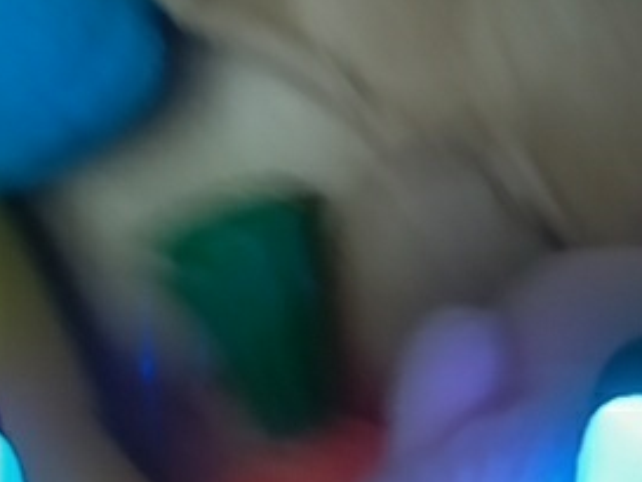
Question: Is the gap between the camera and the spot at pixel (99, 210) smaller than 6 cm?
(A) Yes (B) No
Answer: B

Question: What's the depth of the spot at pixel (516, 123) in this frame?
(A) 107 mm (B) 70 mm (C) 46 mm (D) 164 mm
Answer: A

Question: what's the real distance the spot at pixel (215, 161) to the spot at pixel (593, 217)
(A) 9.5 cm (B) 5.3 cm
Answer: B

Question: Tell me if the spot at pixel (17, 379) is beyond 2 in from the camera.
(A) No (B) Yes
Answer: B

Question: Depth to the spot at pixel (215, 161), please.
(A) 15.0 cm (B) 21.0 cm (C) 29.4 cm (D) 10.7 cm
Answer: D

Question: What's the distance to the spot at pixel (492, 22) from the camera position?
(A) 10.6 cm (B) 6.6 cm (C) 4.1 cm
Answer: A

